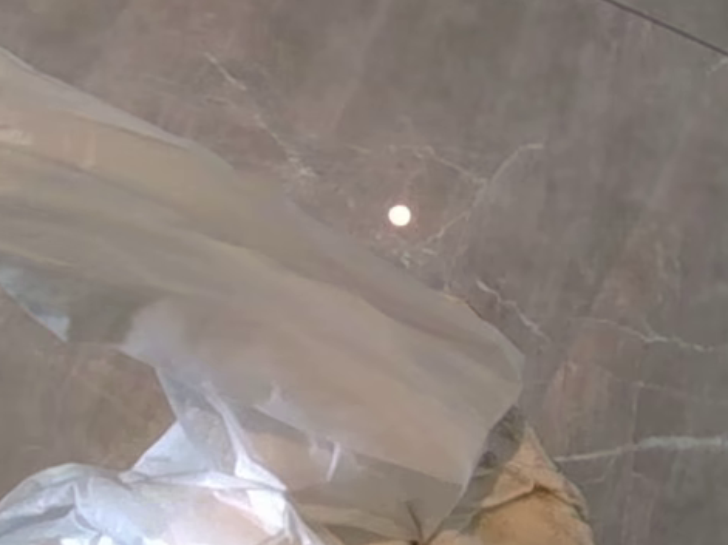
(1) Depth estimate for the point at [153, 34], please. [cm] Answer in JSON.
Solution: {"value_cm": 80.2}
(2) Please report the distance between the lens and the point at [235, 135]. [cm] Answer in JSON.
Solution: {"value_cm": 76.7}
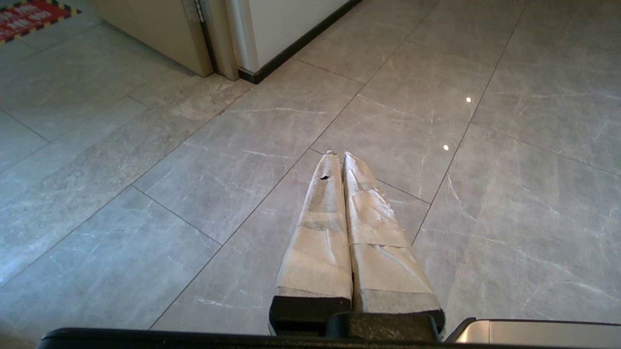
(3) Depth estimate for the point at [89, 80], please. [cm] Answer in JSON.
Solution: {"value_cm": 131.0}
(4) Please report the distance between the lens and the point at [140, 161]. [cm] Answer in JSON.
Solution: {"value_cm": 101.2}
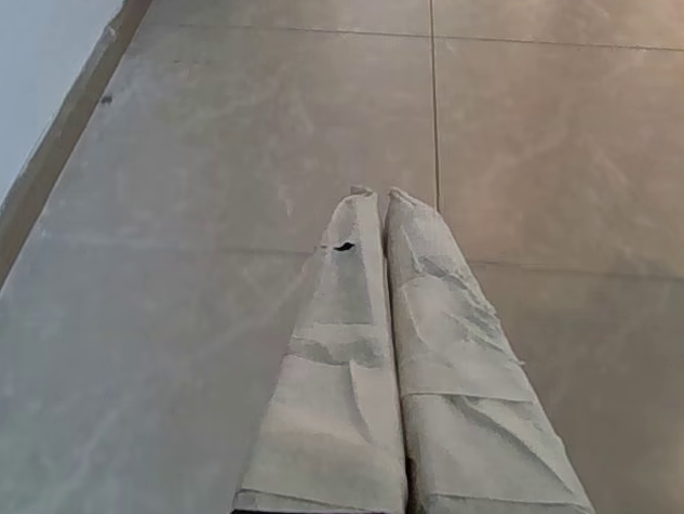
(5) Depth estimate for the point at [456, 193], please. [cm] Answer in JSON.
Solution: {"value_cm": 110.8}
(6) Please report the distance between the lens and the point at [381, 175]. [cm] Answer in JSON.
Solution: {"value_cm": 111.9}
